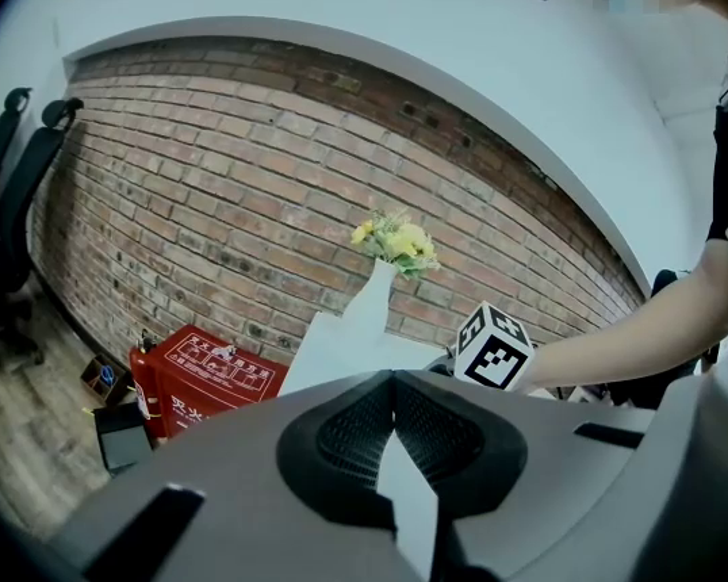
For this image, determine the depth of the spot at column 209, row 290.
55.0 cm
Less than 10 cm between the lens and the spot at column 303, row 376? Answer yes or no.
no
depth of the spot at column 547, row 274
57.7 cm
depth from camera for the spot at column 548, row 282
58.6 cm
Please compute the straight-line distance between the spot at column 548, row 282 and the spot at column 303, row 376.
84.3 cm
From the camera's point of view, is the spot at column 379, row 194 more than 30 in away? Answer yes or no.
no
